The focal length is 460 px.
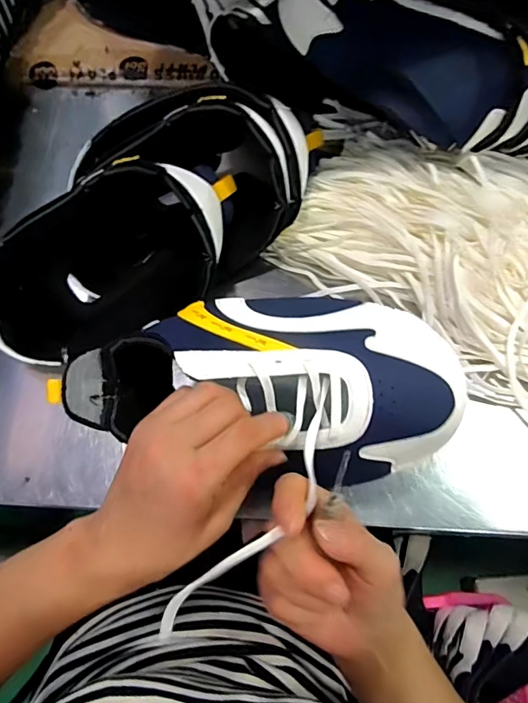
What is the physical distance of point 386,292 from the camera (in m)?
0.461

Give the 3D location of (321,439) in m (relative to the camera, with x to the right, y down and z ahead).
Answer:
(0.037, 0.057, 0.290)

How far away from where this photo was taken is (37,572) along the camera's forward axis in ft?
0.837

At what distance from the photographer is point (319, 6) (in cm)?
43.2

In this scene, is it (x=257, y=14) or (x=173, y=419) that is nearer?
(x=173, y=419)

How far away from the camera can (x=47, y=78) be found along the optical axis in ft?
1.925

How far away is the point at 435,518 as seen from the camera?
0.397 meters

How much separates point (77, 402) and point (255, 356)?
0.122 meters

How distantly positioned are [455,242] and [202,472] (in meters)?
0.340

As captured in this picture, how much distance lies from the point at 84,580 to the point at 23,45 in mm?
651

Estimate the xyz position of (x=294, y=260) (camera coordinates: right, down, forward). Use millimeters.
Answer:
(31, -92, 478)

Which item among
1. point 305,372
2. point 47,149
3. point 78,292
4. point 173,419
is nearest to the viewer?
point 173,419

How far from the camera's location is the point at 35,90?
1.938 ft

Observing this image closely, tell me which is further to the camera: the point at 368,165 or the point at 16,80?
the point at 16,80

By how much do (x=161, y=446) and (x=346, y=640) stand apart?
0.160 metres

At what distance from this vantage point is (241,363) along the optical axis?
0.284 meters

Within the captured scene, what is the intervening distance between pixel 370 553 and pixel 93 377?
208 mm

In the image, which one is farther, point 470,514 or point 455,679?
point 455,679

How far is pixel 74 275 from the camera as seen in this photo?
0.456 meters

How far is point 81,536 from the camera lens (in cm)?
26.3

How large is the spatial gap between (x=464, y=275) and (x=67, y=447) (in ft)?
1.315

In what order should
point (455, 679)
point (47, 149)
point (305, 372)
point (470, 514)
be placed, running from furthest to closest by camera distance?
point (455, 679), point (47, 149), point (470, 514), point (305, 372)

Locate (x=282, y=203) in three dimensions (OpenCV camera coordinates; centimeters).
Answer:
(1.6, -13.3, 42.8)
